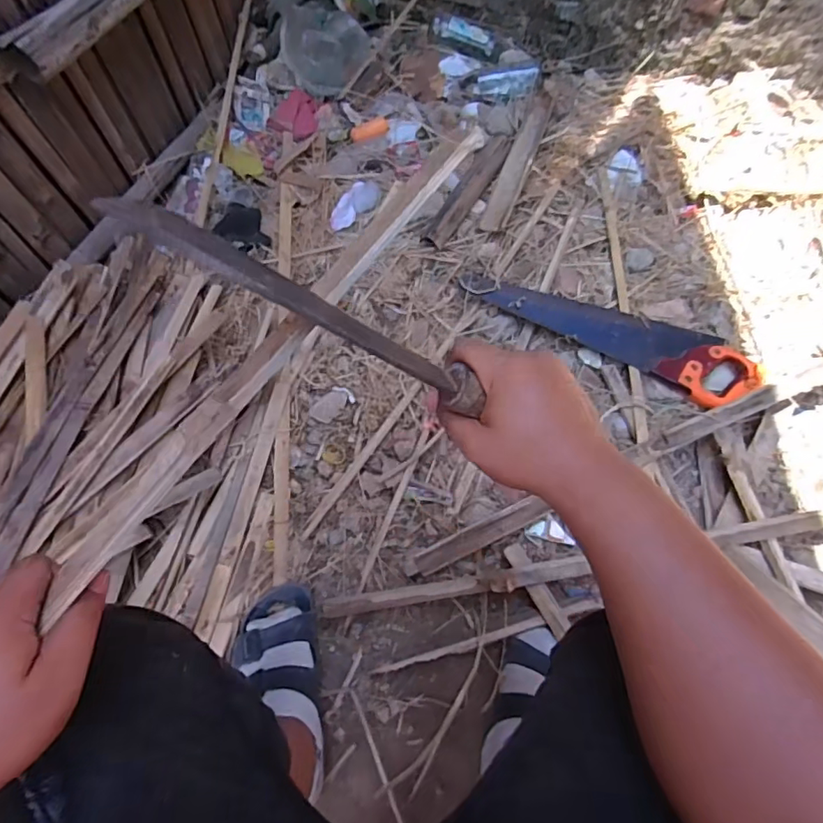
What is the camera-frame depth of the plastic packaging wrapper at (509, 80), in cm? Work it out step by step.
Edges: (471, 89), (539, 78)
Real size parallel to the image plane: about 15.2 cm
Size in pixels = sqrt((539 - 471)^2 + (89 - 78)^2) = 69 px
Focal length: about 540 px
Distance = focal length * real size / size in pixels = 540 * 15.2 / 69 = 119.0 cm
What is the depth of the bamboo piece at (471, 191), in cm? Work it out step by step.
Edges: (506, 136), (431, 246)
Real size parallel to the image plane: about 25.7 cm
Size in pixels = sqrt((506 - 431)^2 + (246 - 136)^2) = 133 px
Distance = focal length * real size / size in pixels = 540 * 25.7 / 133 = 104.3 cm
